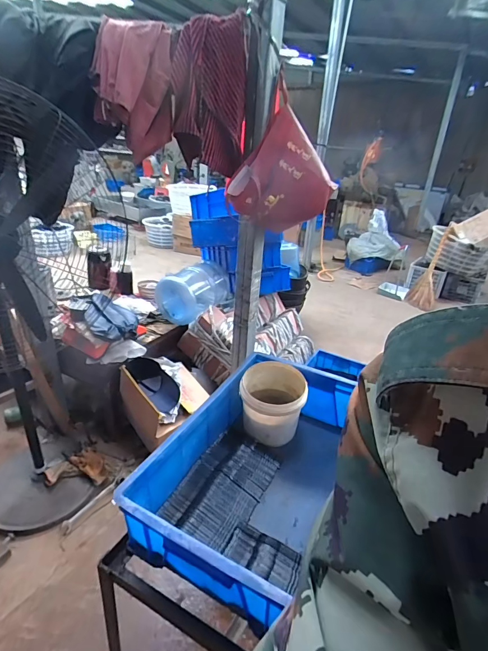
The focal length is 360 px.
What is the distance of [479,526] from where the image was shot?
0.141 m

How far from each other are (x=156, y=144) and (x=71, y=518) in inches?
57.35

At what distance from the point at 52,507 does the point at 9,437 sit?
1.855 ft

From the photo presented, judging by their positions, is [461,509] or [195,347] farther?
[195,347]

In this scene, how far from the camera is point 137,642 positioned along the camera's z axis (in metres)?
1.048

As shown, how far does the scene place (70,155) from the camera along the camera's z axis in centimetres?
143.2

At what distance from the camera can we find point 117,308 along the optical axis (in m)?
1.774

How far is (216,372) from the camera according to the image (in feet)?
6.579

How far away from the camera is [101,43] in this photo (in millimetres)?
1098

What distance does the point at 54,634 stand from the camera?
106.2 centimetres

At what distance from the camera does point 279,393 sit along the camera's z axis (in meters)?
0.963

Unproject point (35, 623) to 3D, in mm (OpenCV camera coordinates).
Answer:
(-635, 906, 1081)

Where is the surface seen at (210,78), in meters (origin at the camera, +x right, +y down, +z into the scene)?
(-0.111, -0.809, 1.166)

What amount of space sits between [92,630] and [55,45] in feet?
5.812

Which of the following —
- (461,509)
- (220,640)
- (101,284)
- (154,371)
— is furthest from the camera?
(101,284)

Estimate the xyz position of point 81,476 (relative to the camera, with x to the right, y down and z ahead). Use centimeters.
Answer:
(-69.9, 64.8, 153.2)

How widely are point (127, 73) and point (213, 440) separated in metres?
1.139

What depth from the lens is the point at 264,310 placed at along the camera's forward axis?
91.04 inches

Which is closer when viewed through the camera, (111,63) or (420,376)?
(420,376)

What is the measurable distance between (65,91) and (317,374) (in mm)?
1192

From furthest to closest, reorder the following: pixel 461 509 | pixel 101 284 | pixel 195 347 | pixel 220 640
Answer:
pixel 101 284
pixel 195 347
pixel 220 640
pixel 461 509

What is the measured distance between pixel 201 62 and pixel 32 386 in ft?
4.919

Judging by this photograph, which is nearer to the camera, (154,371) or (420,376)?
(420,376)
